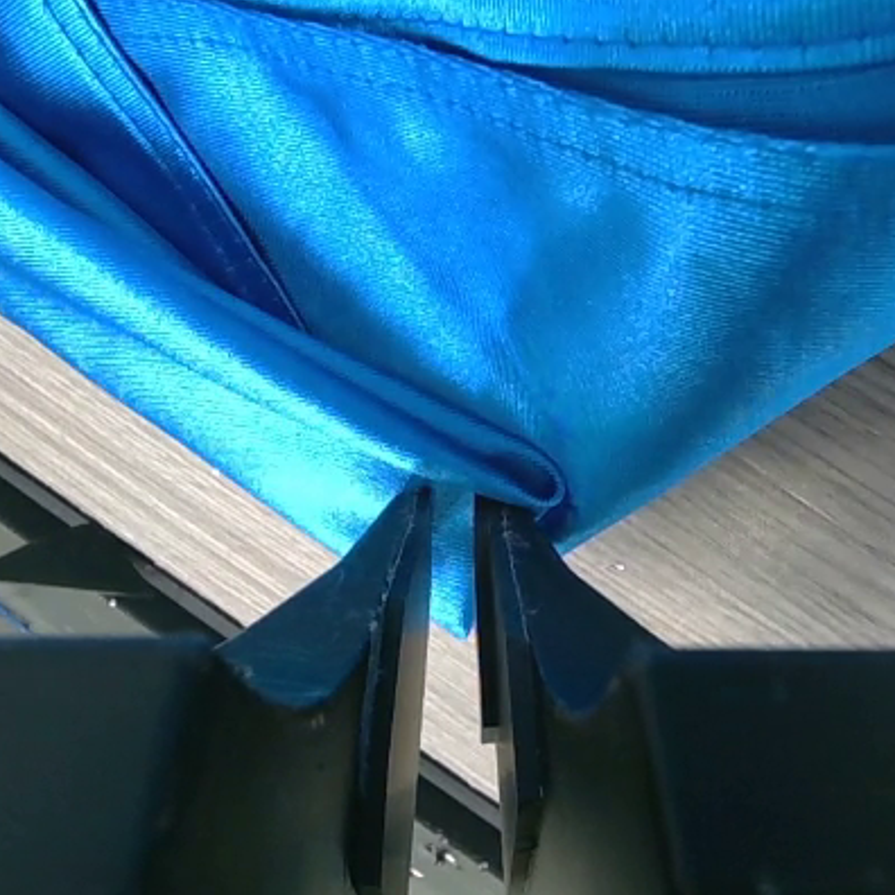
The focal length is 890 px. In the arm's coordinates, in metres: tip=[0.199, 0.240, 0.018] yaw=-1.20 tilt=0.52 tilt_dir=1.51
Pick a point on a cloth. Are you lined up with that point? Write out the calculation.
Cloth: pixel (491, 184)
Spot straight below the gripper: (454, 521)
Offset right in the image ≈ 0.005 m
Offset up in the image ≈ 0.059 m
Image right, in the arm's axes = (cos(yaw), sin(yaw)) = (cos(-1.20), sin(-1.20)) = (0.362, -0.932)
Image up, in the arm's axes = (-sin(yaw), cos(yaw)) = (0.932, 0.362)
Move = offset right * image right + offset up * image up = 0.005 * (0.362, -0.932) + 0.059 * (0.932, 0.362) = (0.057, 0.017) m
Goal = tip + move = (0.199, 0.240) + (0.057, 0.017) = (0.256, 0.257) m
Distance to move = sqrt(0.057^2 + 0.017^2) = 0.059 m
Lined up (within 0.02 m)? 0.059 >= 0.02, so no
